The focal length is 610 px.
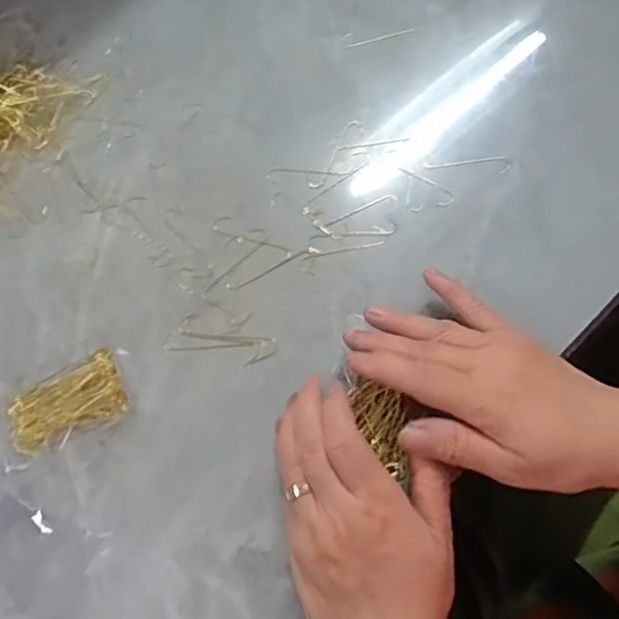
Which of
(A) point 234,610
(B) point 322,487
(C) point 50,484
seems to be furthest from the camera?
(C) point 50,484

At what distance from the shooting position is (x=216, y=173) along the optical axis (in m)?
0.456

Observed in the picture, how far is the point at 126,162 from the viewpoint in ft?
1.549

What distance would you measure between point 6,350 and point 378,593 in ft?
0.934

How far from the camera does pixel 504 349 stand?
0.345 meters

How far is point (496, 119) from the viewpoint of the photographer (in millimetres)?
431

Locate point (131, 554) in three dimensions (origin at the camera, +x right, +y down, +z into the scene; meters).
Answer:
(-0.098, 0.134, 0.387)

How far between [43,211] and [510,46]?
1.253ft

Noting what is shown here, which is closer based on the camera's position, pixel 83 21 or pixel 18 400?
pixel 18 400

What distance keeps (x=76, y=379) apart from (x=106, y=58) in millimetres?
273

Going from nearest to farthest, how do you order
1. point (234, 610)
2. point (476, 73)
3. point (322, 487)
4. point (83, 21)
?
point (322, 487), point (234, 610), point (476, 73), point (83, 21)

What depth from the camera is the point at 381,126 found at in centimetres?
44.4

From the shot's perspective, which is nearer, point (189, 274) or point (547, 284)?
point (547, 284)

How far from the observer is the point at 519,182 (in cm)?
41.8

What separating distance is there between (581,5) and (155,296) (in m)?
0.414

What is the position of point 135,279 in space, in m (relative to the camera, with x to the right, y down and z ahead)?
(-0.118, -0.024, 0.438)

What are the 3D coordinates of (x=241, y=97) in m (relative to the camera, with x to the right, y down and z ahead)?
(-0.053, -0.170, 0.471)

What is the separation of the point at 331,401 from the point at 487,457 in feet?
0.292

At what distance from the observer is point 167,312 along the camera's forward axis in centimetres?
42.7

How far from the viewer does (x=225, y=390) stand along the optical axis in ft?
1.333

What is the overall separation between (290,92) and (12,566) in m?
0.354

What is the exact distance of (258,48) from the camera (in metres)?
0.484
